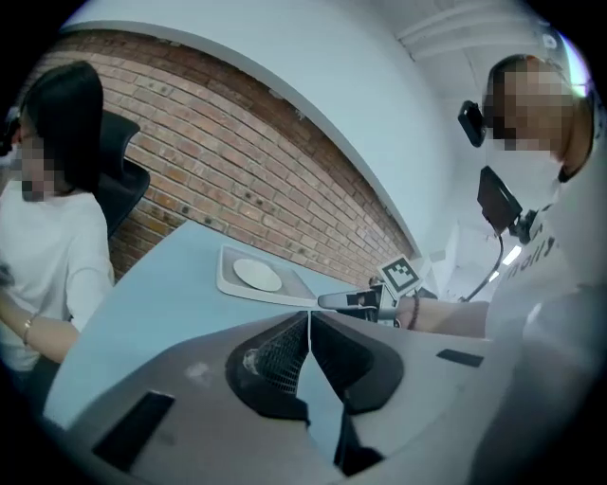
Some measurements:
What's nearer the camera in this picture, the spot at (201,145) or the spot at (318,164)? spot at (201,145)
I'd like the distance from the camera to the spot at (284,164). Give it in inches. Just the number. 25
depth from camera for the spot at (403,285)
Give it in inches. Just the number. 8
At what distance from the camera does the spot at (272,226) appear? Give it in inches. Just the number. 28
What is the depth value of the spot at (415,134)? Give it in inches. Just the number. 31
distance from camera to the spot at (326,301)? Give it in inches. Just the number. 10
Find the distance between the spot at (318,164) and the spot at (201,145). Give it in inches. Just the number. 22
